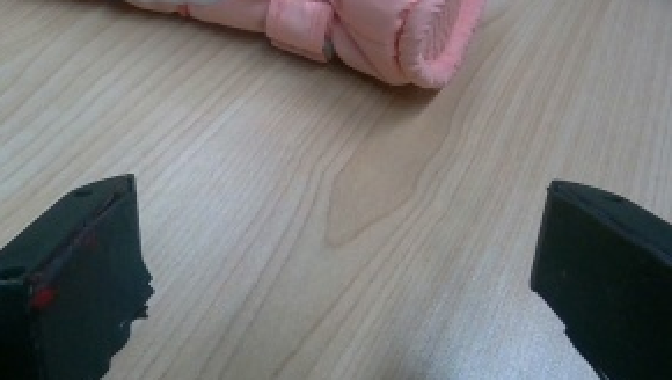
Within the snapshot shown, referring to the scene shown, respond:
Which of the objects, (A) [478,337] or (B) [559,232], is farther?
(A) [478,337]

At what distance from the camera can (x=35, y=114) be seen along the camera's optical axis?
0.503 feet

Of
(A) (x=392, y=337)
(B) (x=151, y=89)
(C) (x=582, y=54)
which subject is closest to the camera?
(A) (x=392, y=337)

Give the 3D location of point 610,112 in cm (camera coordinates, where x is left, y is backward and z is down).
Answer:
(-10.1, -19.5, -2.9)

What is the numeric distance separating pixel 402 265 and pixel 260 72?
0.288ft

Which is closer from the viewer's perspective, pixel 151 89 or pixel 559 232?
pixel 559 232

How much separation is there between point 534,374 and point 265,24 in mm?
140

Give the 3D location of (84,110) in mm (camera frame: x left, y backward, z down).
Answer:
(82, -157, -26)

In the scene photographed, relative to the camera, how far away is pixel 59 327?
0.214 feet

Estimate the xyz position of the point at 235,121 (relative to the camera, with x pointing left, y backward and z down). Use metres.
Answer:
(0.034, -0.164, -0.023)

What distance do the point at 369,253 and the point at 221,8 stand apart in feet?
0.354

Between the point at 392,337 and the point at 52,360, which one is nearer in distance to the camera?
the point at 52,360

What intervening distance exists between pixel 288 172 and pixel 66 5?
0.120 metres

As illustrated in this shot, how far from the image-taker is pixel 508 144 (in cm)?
17.6

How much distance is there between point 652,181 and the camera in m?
0.175

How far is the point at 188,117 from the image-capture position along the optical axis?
16.2 centimetres

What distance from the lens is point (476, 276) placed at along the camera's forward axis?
0.141 metres

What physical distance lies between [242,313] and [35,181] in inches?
2.87

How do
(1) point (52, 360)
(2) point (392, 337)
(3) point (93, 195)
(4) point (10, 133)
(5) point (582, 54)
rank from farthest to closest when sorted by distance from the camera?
(5) point (582, 54)
(4) point (10, 133)
(2) point (392, 337)
(3) point (93, 195)
(1) point (52, 360)

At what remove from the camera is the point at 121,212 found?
0.281ft

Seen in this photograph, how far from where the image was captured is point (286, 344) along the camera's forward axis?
0.397 feet

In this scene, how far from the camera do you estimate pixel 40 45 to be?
174mm
